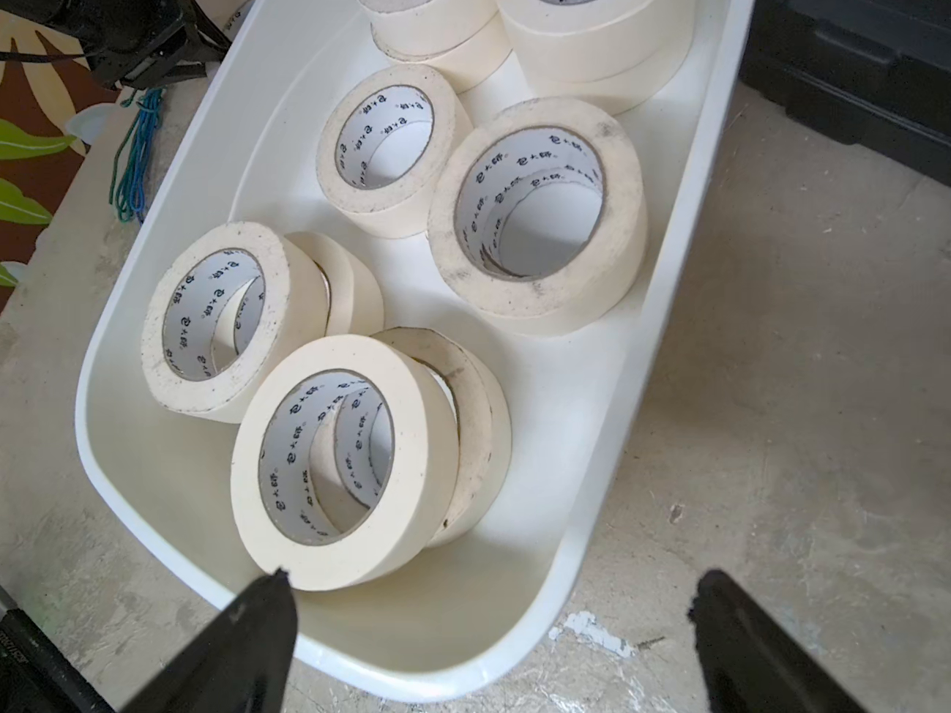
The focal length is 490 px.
Q: What's the sideways correction so the jaws line up with the larger-looking roll at (x=345, y=371) in centimetres? Reply in plain English.
A: From here, 8 centimeters to the left.
Q: How far is the tape roll at (x=540, y=282) from my fingertips in centimetres? Reply in plain English.
A: I estimate 16 centimeters.
Q: Along the approach axis only, how far from the fingertips to the larger-looking roll at (x=345, y=371) in centimetres? Reply in plain English.
A: 16 centimeters in the pointing direction.
